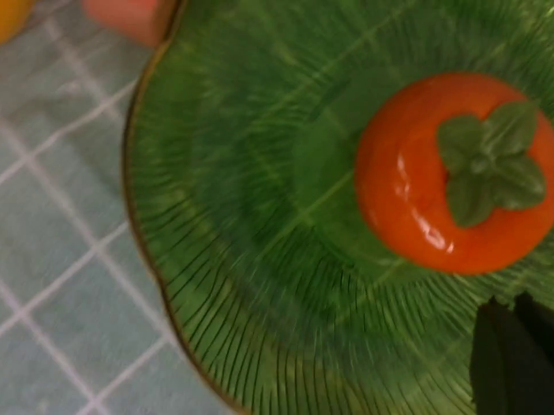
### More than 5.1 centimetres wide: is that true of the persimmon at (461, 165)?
Yes.

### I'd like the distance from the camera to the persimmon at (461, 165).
That's 20.7 centimetres.

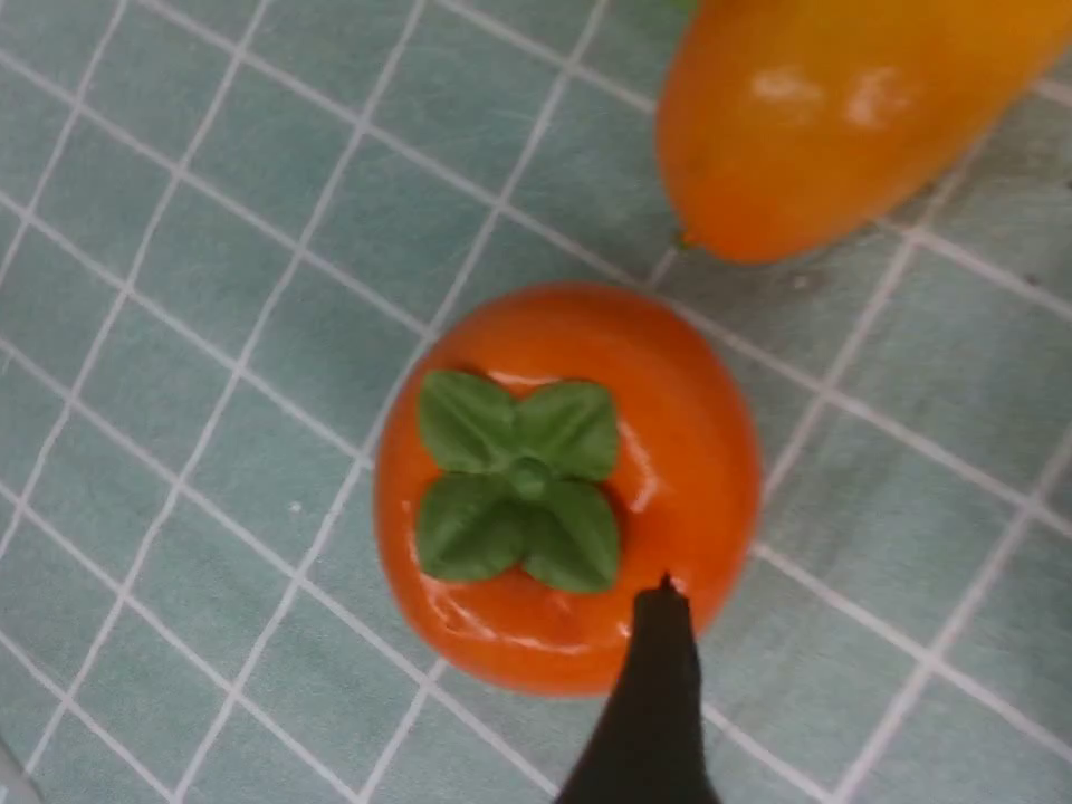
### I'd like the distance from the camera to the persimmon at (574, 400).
That's 19.5 centimetres.

